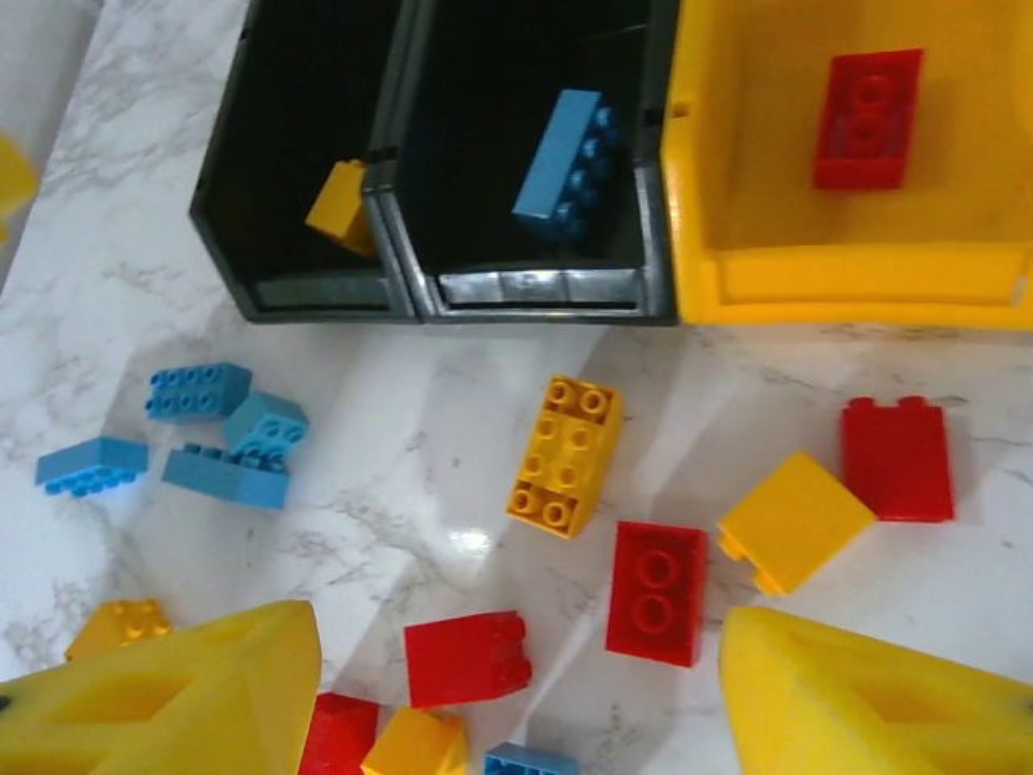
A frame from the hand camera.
In a horizontally flipped copy of this photo, which side would the two-stud red brick near 657,591 be on compared with the long red brick near 869,118, left or right?
Answer: Right.
To slide the small red brick near 467,657 away from the loose legos, which way do I push it, right or left, from the camera's view?
Answer: Right.
The arm must reach the orange cube near 796,520, starting from the small red brick near 467,657; which direction across the image is that, right or left?
Answer: Right.
Someone faces the lens and wants the long red brick near 869,118. Starting from the loose legos, which way should they reach, their right or left?
Answer: Left.
Suppose a radar at the camera lens pinged once. Would the echo off the red block near 898,459 arrive after the echo off the loose legos?
Answer: No.
When swapping the two-stud red brick near 657,591 and the red block near 898,459, which object travels toward the left of the frame: the two-stud red brick near 657,591 or the red block near 898,459?
Answer: The red block.
